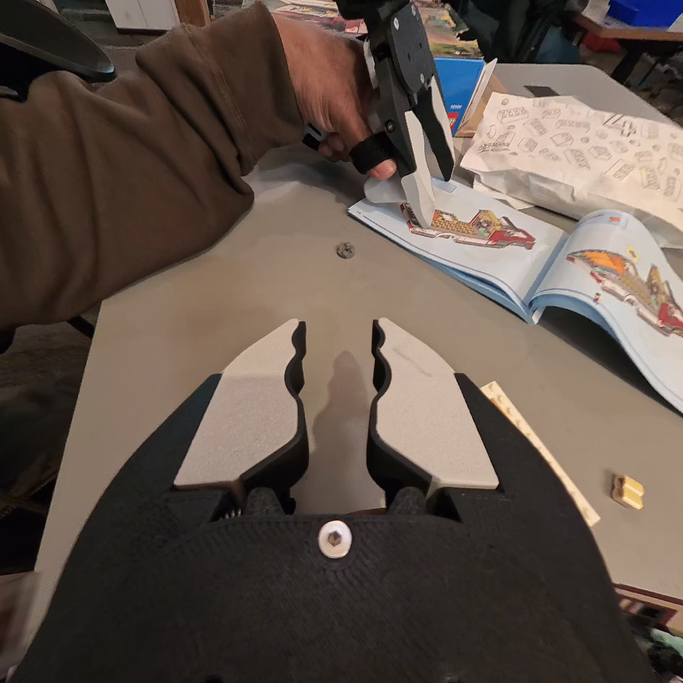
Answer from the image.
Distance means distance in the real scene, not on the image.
Say how far pixel (628, 163) is from pixel (510, 407).
Answer:
294 millimetres.
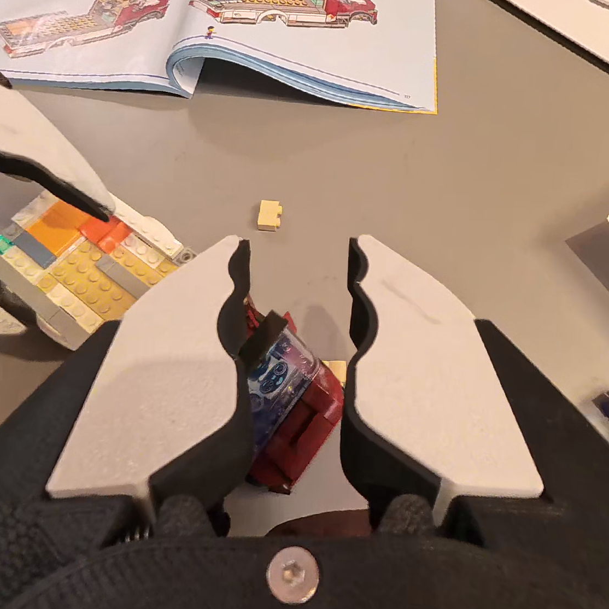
Say how far pixel (229, 120) is from pixel (13, 392).
Answer:
193 millimetres.
